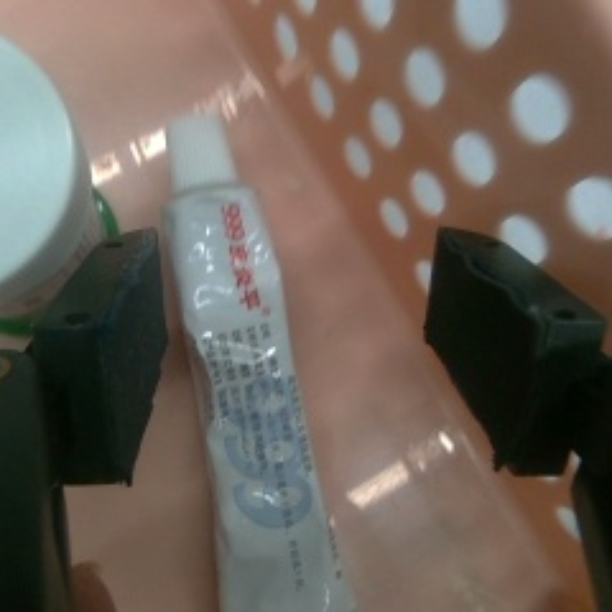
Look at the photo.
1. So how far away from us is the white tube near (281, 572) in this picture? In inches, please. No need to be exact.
around 4in
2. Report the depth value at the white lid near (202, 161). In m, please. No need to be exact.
around 0.12m
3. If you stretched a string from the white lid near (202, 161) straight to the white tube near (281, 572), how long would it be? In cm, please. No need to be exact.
around 9cm
